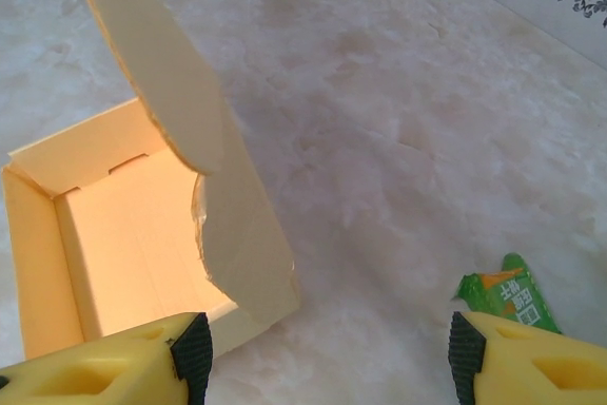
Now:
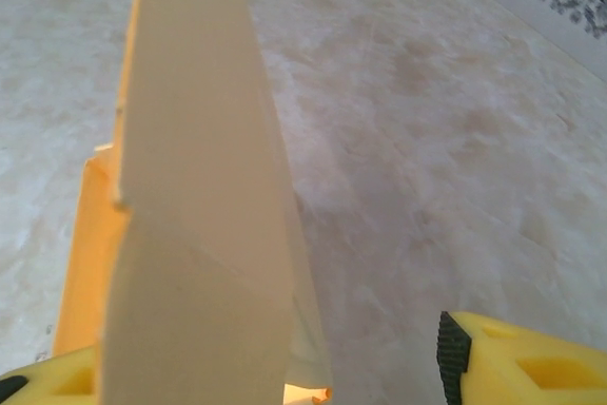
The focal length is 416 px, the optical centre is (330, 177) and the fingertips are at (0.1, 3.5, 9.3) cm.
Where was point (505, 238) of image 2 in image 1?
[384, 150]
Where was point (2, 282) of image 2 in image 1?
out of view
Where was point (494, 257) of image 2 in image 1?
[375, 169]
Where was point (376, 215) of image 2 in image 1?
[254, 152]
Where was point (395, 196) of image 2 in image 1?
[272, 130]
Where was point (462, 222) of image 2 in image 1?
[341, 142]
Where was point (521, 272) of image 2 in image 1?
[401, 178]
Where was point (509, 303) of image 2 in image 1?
[392, 207]
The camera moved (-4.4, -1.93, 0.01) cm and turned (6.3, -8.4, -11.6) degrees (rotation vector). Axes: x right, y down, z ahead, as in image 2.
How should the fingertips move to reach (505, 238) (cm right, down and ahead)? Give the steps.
Same point in image 1: (384, 150)
Lens distortion: small
Without the rotation = (384, 150) rotated by (-6.3, 8.4, 11.6) degrees = (447, 214)
Parallax in x = 447 − 505 = -58 px
Pixels from centre = 447 − 330 = 117 px
Depth = (focal length × move right − pixels from centre × move ahead) ÷ parallax = (416 × (-4.4) − 117 × 0.01) ÷ (-58) = (-1830.4 − 1.17) ÷ (-58) = -1831.57 ÷ (-58) = 31.6 cm
Right of the camera = (x − centre x) × depth ÷ focal length = (505 − 330) × 31.6 ÷ 416 = 13.3 cm
Down from the camera = (y − centre y) × depth ÷ focal length = (238 − 177) × 31.6 ÷ 416 = 4.6 cm
Offset = (right, down, depth) − fingertips = (13.3, 4.6, 31.6) − (0.1, 3.5, 9.3) = (13.2, 1.1, 22.3) cm
Would the fingertips close on that exact spot? no
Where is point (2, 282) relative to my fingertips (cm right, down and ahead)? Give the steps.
Same point in image 1: out of view, so can't triangulate
Depth by eye ≈ 23.6 cm
Right of the camera ≈ -18.9 cm
Down from the camera ≈ 6.0 cm
Offset = (right, down, depth) − fingertips = (-18.9, 6.0, 23.6) − (0.1, 3.5, 9.3) = (-19.0, 2.5, 14.3) cm
Would the fingertips close on that exact spot? no
